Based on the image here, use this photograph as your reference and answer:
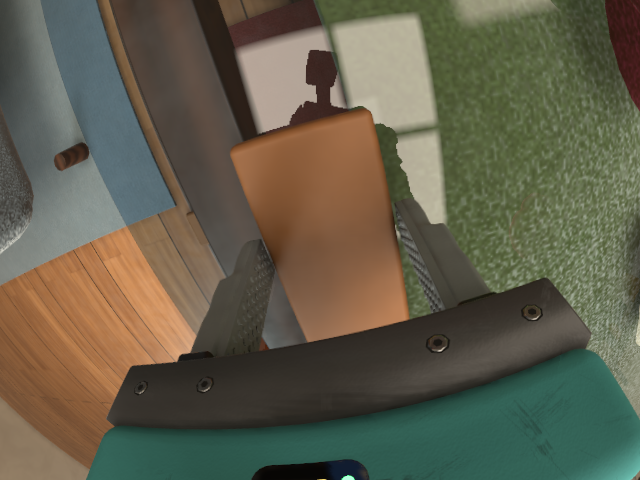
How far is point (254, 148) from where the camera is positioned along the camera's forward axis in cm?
12.2

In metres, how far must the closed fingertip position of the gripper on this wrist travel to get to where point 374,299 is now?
0.039

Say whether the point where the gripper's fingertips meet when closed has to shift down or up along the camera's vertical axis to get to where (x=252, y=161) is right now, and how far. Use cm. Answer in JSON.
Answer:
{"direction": "up", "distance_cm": 3.1}

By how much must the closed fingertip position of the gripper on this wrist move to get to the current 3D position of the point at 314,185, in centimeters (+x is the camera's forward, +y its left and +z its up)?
(-2.3, 0.8, 2.1)

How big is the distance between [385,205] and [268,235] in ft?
0.174

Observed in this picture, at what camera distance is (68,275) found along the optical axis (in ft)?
3.768

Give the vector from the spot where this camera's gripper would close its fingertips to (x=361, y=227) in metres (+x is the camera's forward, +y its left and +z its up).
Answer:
(-0.014, -0.013, 0.004)

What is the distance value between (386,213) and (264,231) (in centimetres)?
5.4

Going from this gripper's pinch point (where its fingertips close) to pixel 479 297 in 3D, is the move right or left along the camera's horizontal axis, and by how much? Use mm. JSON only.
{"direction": "right", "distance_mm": 36}

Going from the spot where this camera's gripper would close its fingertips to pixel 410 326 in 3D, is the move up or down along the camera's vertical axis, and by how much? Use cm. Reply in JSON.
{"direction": "down", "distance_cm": 1.9}

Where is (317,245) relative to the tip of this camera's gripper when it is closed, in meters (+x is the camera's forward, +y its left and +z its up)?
(-0.009, 0.007, -0.004)

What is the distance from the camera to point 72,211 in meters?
0.977

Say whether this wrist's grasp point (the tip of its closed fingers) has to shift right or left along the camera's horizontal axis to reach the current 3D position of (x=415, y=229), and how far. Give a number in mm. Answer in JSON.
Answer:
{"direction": "right", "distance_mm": 31}

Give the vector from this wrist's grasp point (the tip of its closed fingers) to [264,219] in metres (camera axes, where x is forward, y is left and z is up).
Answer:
(-0.015, 0.030, 0.008)

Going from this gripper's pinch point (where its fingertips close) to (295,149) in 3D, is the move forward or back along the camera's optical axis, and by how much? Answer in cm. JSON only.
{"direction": "back", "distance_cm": 3.1}

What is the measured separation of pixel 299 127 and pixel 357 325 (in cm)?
10.6

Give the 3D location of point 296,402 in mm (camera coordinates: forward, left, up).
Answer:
(54, 4, -30)

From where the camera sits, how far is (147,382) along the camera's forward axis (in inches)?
2.66

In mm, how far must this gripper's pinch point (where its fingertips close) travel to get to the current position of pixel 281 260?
26

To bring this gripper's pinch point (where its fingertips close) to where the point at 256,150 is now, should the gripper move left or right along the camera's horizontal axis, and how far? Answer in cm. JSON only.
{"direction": "left", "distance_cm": 3.1}
